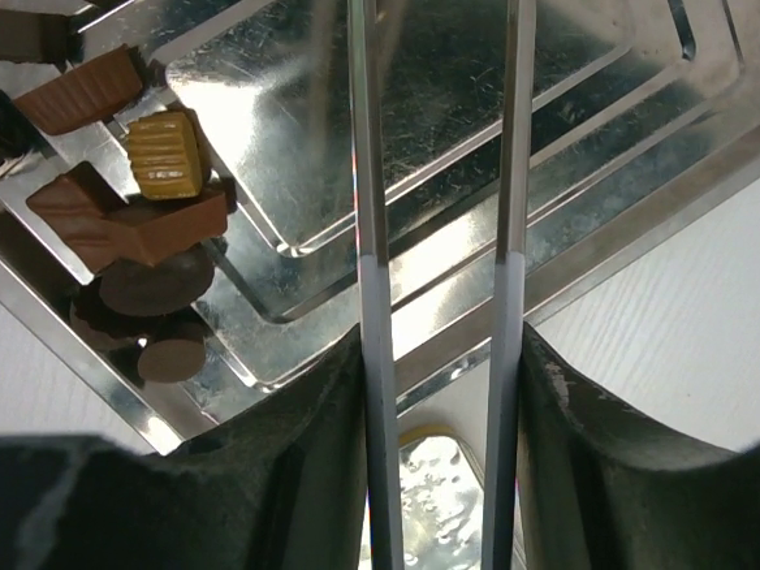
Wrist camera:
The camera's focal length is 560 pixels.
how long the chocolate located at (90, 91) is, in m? Best guess, 0.034 m.
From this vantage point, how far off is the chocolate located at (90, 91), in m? The camera is 0.172 m from the chocolate located at (90, 91).
